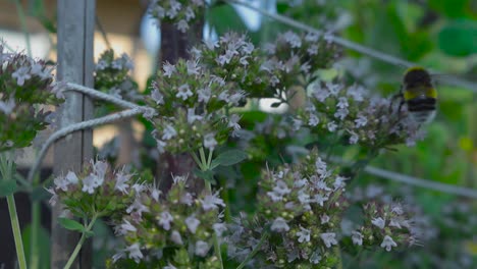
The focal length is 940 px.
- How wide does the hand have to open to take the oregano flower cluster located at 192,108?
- 0.027 meters
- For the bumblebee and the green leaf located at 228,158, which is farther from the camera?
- the bumblebee
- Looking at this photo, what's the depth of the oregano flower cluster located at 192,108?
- 0.268 meters
